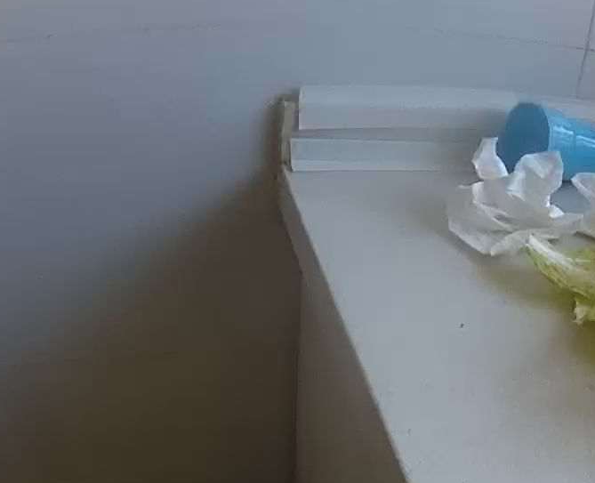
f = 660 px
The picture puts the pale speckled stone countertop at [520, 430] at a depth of 26.0 centimetres.
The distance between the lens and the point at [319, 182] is 47.5 centimetres.
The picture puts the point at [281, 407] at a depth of 63.0 centimetres.
